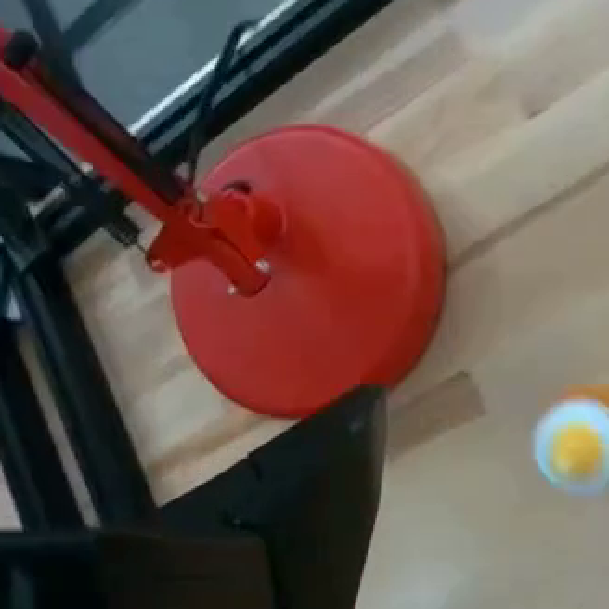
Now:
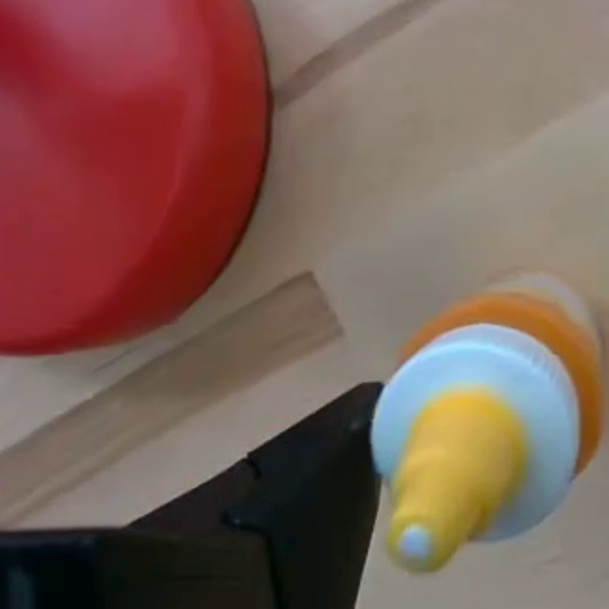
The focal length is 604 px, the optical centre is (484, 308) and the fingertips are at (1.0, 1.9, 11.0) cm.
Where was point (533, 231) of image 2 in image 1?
[608, 345]
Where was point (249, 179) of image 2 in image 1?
[433, 316]
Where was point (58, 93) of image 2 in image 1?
[334, 270]
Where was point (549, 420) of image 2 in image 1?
[607, 442]
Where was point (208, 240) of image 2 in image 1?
[410, 352]
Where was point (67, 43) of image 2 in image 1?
[341, 240]
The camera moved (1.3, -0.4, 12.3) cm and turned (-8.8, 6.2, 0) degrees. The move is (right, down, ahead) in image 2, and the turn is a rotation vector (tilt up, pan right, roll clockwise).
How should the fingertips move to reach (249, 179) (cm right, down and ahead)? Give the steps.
Match in image 1: (433, 316)
Lens distortion: small
With the camera's turn undone = (433, 316) rotated by (8.8, -6.2, 0) degrees = (365, 222)
Parallax in x = 365 - 249 = 116 px
Pixels from centre = 365 - 484 = -119 px
Depth = (focal length * move right - pixels from centre * move ahead) / parallax = (604 * 1.3 - (-119) * 12.3) / 116 = (785.2 - (-1463.7)) / 116 = 2248.9 / 116 = 19.4 cm
Right of the camera = (x - centre x) * depth / focal length = (249 - 484) * 19.4 / 604 = -7.5 cm
Down from the camera = (y - centre y) * depth / focal length = (179 - 308) * 19.4 / 604 = -4.1 cm
From the fingertips = (right, down, depth) - fingertips = (-7.5, -4.1, 19.4) - (1.0, 1.9, 11.0) = (-8.5, -6.0, 8.4) cm
Between the fingers? no
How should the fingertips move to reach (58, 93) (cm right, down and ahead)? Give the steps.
Match in image 1: (334, 270)
Lens distortion: small
With the camera's turn undone = (334, 270) rotated by (8.8, -6.2, 0) degrees = (258, 172)
Parallax in x = 258 - 58 = 200 px
Pixels from centre = 258 - 484 = -226 px
Depth = (focal length * move right - pixels from centre * move ahead) / parallax = (604 * 1.3 - (-226) * 12.3) / 200 = (785.2 - (-2779.8)) / 200 = 3565 / 200 = 17.8 cm
Right of the camera: about -12.8 cm
Down from the camera: about -6.4 cm
From the fingertips = (right, down, depth) - fingertips = (-12.8, -6.4, 17.8) - (1.0, 1.9, 11.0) = (-13.8, -8.3, 6.8) cm
Between the fingers? no
